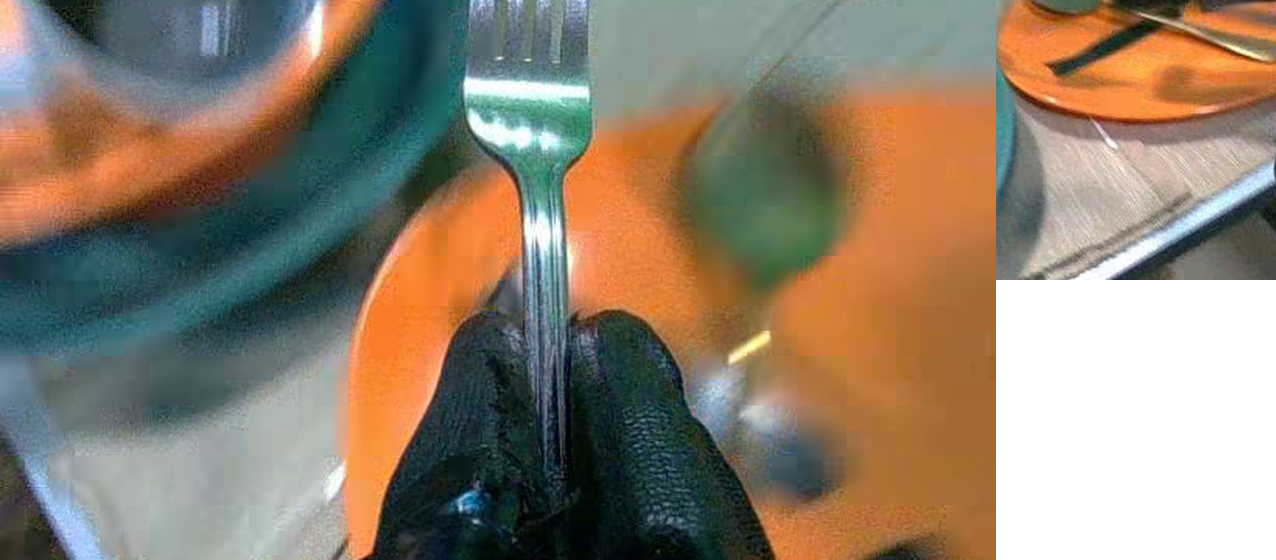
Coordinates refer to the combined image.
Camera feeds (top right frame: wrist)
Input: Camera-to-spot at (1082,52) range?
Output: 12.8 inches
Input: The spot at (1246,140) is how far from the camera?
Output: 10.6 inches
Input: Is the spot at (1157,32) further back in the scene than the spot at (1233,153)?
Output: yes
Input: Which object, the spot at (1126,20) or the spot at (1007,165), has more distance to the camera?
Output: the spot at (1126,20)
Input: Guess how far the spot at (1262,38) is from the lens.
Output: 12.1 inches
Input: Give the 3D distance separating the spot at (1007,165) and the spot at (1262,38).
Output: 6.3 inches
